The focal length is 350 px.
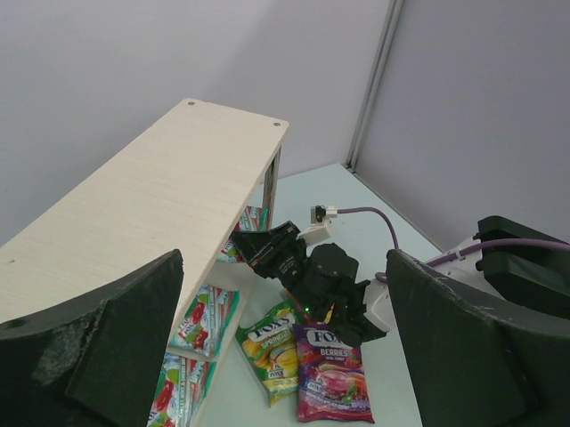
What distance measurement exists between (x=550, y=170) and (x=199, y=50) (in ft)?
2.479

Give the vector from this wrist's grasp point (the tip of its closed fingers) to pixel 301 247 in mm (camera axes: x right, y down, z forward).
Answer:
(23, 33, 416)

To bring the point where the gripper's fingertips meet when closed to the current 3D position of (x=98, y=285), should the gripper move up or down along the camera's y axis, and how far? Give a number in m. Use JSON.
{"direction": "down", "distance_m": 0.047}

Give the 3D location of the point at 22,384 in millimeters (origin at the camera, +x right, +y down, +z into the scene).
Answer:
(-46, 29, 60)

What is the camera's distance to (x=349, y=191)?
1059 millimetres

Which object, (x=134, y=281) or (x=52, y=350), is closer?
(x=52, y=350)

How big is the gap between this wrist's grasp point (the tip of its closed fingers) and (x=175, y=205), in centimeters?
30.1

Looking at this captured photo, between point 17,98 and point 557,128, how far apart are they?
98.7 cm

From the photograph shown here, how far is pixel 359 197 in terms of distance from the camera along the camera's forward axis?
1046mm

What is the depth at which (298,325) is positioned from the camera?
0.664m

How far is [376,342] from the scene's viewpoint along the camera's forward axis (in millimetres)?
699

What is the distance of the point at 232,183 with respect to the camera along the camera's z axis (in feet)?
1.512

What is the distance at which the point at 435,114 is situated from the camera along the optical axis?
0.888 m

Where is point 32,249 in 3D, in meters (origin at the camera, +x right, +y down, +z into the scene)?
(-0.256, 0.033, 0.345)

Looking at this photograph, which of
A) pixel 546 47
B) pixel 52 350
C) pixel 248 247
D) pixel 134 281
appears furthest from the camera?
pixel 546 47

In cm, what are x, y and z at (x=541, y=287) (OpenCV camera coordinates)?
(25.3, 7.1, 34.3)

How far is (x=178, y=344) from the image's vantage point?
56.2 cm

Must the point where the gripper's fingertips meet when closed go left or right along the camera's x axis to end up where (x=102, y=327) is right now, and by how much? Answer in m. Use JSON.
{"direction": "left", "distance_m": 0.044}

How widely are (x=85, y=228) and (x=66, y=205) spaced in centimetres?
4.7

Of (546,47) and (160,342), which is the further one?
(546,47)

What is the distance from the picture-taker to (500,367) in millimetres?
69

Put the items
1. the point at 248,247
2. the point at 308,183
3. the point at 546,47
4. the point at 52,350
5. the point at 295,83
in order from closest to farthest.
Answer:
the point at 52,350 → the point at 248,247 → the point at 546,47 → the point at 295,83 → the point at 308,183

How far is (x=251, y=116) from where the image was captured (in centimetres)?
60.2

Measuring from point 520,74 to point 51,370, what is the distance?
88.0 centimetres

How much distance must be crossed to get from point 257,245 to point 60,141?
433 millimetres

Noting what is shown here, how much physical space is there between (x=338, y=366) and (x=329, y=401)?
0.061 metres

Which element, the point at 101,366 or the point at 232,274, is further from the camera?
the point at 232,274
